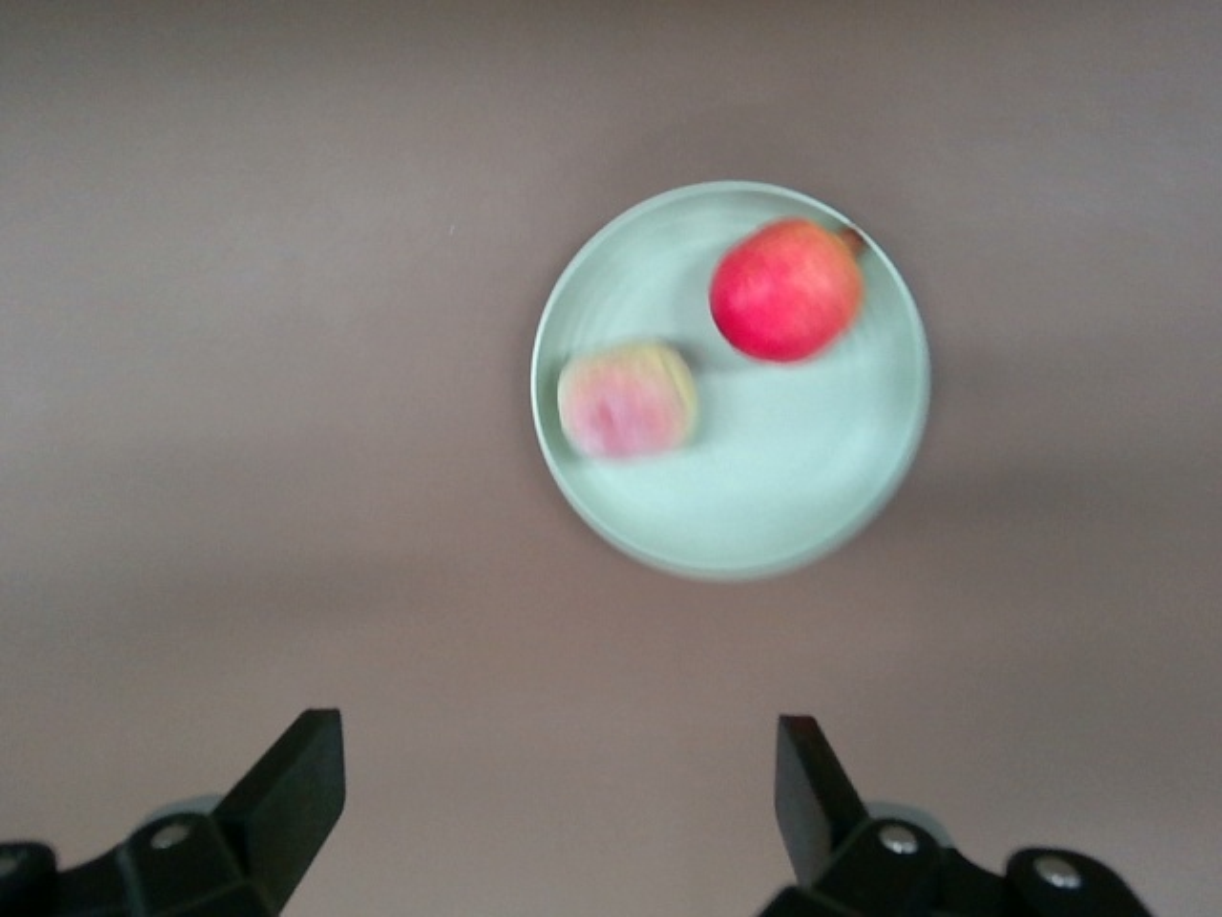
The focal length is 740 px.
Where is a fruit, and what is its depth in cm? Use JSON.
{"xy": [787, 287], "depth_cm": 38.2}
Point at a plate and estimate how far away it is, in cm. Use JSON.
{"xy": [804, 447], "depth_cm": 45.1}
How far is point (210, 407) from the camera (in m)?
0.471
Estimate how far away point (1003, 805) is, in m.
0.497
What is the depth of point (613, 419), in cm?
40.7
